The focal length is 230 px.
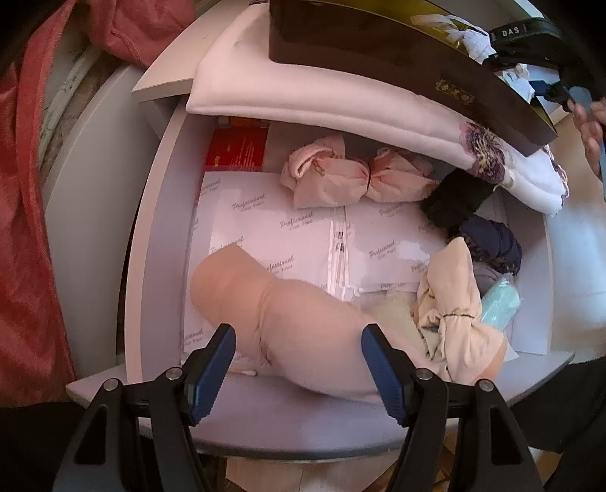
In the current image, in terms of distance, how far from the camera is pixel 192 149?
18.0 centimetres

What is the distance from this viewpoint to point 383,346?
0.298 feet

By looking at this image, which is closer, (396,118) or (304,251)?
(396,118)

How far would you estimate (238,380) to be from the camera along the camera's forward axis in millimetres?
174

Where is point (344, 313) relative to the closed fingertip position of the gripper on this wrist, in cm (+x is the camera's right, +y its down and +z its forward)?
(2.8, -0.3, 0.7)

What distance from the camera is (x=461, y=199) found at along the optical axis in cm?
17.3

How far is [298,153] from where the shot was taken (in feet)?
0.544

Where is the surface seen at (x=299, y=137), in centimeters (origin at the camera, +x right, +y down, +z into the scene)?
(0.0, -14.0, 23.5)

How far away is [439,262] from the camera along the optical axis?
0.182m

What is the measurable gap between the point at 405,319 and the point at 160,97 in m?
0.275

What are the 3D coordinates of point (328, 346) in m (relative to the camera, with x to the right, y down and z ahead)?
(0.017, 0.050, 0.129)

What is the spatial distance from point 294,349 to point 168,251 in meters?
0.123

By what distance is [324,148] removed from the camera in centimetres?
16.0

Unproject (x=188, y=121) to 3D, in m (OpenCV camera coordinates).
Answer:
(-0.097, -0.122, 0.158)

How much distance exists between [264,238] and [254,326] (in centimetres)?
9.1

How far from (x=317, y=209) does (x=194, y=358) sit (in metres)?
0.179

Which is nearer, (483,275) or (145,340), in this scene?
(145,340)

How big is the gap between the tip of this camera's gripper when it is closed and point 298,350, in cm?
1.9

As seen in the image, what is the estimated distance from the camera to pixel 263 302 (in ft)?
0.494

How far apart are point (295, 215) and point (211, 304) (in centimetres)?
11.3

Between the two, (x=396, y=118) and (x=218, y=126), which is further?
(x=218, y=126)

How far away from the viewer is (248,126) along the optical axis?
0.231m

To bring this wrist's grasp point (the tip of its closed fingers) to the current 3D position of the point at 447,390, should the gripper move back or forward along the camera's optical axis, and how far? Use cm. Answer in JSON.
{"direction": "back", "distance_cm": 7.2}

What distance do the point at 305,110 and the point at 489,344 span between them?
0.727ft

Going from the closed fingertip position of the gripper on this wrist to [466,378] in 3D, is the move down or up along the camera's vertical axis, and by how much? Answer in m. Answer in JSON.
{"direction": "down", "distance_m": 0.062}
